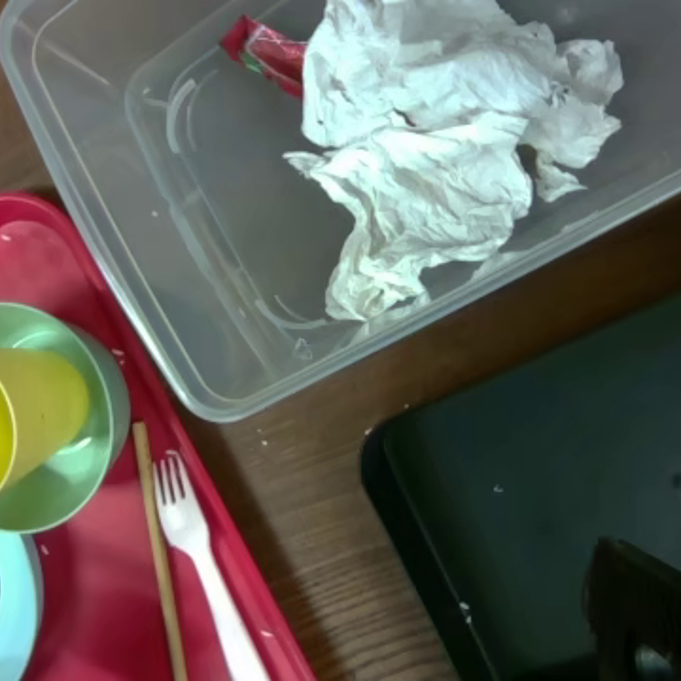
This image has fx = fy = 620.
In normalised coordinates running from -1 at the left edge to +1 at the right edge, is the green saucer at [50, 494]'s horizontal coordinate negative or positive?
1. negative
2. positive
Answer:
1. negative
If this photo were flipped vertically, would the fork at [184, 523] appear on the left or right side of the gripper?
1. right
2. left
Answer:
2. left
